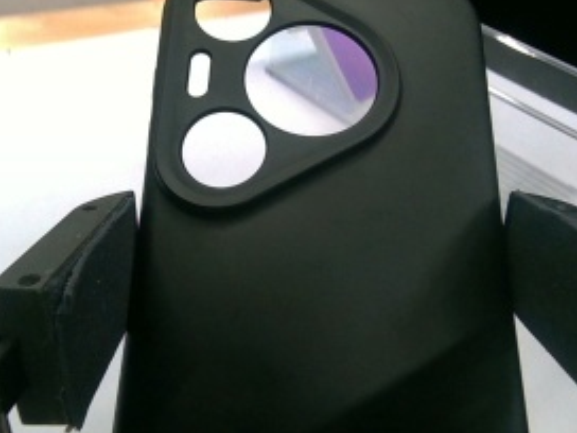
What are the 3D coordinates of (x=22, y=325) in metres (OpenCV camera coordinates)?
(-0.036, 0.015, 0.062)

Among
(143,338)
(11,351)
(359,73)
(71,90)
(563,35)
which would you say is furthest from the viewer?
(563,35)

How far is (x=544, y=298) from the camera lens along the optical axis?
8.2 cm

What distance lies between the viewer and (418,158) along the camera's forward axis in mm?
92

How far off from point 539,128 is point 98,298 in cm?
41.1

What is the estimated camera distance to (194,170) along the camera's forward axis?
10.55 inches

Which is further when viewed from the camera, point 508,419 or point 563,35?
point 563,35

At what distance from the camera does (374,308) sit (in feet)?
0.277

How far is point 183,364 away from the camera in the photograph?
0.081m

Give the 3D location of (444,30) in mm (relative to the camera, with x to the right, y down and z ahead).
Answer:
(34, -41, 101)

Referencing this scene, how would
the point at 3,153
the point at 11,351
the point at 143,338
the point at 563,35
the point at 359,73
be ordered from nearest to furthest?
the point at 11,351, the point at 143,338, the point at 3,153, the point at 359,73, the point at 563,35

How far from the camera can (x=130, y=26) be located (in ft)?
1.412

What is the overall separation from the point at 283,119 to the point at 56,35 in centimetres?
22.7

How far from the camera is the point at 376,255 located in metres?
0.086

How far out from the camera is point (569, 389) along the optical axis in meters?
0.215

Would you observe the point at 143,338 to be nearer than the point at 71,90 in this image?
Yes

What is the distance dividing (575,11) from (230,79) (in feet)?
1.879

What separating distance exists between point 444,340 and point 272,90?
0.297 meters

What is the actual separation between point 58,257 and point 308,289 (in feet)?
0.137

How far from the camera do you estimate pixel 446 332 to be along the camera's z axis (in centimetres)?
8.5

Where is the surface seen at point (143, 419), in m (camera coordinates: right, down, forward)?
(-0.026, 0.036, 0.081)

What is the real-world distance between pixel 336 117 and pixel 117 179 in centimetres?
16.7

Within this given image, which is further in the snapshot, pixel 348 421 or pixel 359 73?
pixel 359 73
